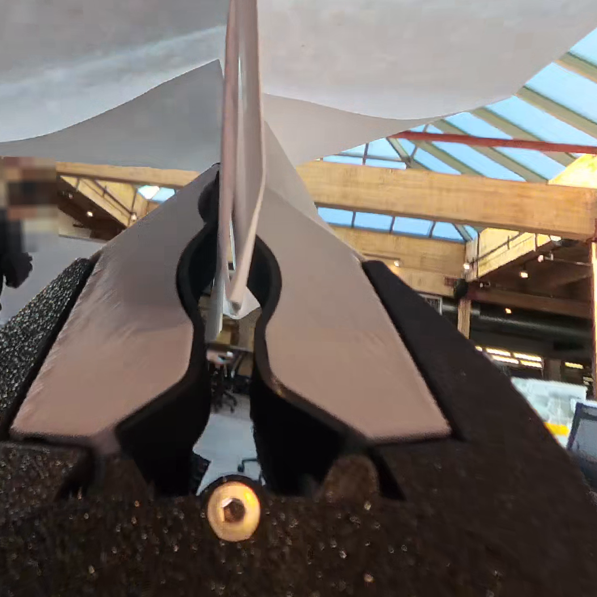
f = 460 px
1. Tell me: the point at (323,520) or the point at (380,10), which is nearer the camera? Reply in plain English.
Comparing the point at (323,520) and the point at (380,10), the smaller distance from the camera belongs to the point at (323,520).
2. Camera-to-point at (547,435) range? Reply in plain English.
The camera's distance to the point at (547,435) comes out to 7.4 centimeters.
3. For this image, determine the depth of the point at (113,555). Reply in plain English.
In camera coordinates, the point at (113,555) has a depth of 5.1 centimeters.
